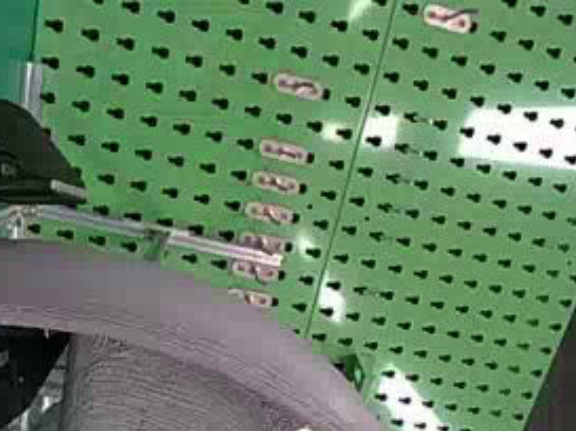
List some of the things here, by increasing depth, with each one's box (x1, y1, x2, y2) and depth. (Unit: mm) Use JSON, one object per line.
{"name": "small metal plate", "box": [274, 74, 325, 101], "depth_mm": 697}
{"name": "small metal plate", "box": [260, 139, 312, 165], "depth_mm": 722}
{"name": "small metal plate", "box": [251, 171, 302, 194], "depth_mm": 739}
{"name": "small metal plate", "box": [245, 203, 297, 226], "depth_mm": 751}
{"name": "small metal plate", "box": [238, 230, 291, 256], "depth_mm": 764}
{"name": "small metal plate", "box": [230, 260, 281, 283], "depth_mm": 776}
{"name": "small metal plate", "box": [228, 287, 274, 308], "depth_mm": 789}

